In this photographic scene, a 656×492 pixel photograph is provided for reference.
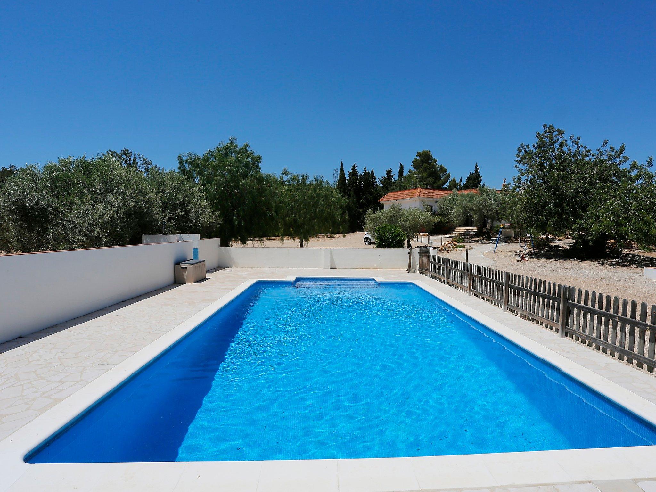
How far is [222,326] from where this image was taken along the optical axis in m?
7.50

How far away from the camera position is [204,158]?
20734 mm

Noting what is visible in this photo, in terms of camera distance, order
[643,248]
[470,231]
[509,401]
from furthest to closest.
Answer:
1. [470,231]
2. [643,248]
3. [509,401]

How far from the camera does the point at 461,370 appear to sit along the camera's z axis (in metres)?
5.45

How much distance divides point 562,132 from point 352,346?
2018 centimetres

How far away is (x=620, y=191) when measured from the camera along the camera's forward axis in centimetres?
1583

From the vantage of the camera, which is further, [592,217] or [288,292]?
[592,217]

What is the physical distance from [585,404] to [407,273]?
10.8m

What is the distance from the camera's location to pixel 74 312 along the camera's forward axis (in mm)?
7102

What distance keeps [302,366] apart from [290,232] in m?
18.8

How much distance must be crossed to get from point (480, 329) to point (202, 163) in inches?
742

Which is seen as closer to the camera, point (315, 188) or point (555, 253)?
point (555, 253)

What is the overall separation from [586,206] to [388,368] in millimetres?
17537

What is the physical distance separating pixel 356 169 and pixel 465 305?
41954mm

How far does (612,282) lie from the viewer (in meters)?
12.0

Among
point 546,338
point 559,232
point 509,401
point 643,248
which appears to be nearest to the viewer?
point 509,401

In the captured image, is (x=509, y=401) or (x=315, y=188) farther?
(x=315, y=188)

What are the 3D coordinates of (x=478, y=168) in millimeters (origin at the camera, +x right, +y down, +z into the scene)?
(26965, -13898, 59469)

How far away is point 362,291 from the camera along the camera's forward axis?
1177 cm

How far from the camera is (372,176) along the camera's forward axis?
164ft

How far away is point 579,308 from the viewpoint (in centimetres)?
564

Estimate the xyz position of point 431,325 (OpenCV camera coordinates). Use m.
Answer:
(2.42, 1.87, 7.78)

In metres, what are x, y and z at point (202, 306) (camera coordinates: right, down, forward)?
(-3.17, 1.52, 8.41)
